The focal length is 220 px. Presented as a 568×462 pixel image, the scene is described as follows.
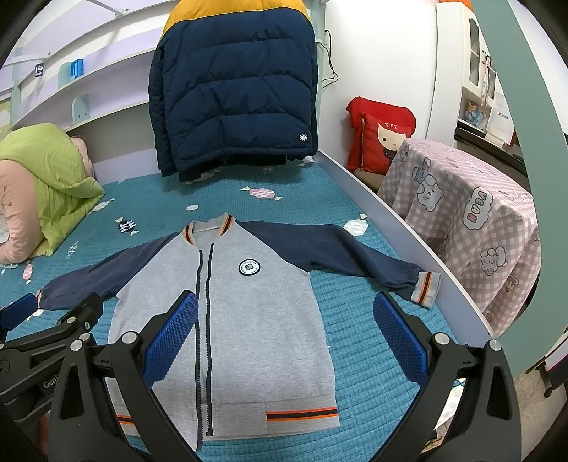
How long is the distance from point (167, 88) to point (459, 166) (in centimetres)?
85.8

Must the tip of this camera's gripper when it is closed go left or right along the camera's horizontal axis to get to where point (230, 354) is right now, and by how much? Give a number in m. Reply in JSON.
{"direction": "left", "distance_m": 0.093}

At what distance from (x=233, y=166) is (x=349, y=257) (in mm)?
743

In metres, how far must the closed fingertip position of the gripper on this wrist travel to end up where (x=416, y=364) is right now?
0.086

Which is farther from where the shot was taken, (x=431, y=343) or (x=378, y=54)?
(x=378, y=54)

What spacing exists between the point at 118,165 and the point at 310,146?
1.004m

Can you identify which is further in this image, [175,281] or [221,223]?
[221,223]

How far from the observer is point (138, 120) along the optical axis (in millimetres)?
805

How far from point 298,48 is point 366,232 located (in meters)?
0.619

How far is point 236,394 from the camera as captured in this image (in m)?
0.266

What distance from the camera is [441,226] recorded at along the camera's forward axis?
0.457 meters

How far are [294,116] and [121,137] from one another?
0.893 meters

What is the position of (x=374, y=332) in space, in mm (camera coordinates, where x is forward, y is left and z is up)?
(367, -176, -193)

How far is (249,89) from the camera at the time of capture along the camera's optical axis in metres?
0.600

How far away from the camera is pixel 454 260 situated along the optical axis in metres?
0.376

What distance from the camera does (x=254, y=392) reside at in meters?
0.271

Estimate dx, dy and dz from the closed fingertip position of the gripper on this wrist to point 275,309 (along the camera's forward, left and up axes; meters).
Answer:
(0.282, 0.017, -0.115)

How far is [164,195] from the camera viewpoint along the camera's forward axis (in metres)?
0.798

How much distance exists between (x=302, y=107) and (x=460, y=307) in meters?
0.706

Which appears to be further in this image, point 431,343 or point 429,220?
point 429,220

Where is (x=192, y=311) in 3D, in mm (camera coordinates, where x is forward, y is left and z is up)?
(107, 50, -43)

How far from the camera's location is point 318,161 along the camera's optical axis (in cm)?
103.0

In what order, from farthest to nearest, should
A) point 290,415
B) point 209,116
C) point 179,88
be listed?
point 209,116 > point 179,88 > point 290,415

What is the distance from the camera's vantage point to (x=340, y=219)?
66.9 centimetres

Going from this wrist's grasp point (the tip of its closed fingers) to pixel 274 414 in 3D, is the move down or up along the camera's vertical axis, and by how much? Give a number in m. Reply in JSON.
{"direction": "down", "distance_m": 0.234}

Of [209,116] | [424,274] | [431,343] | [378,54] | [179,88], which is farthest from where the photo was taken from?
[378,54]

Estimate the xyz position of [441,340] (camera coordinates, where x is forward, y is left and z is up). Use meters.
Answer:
(0.061, -0.062, -0.043)
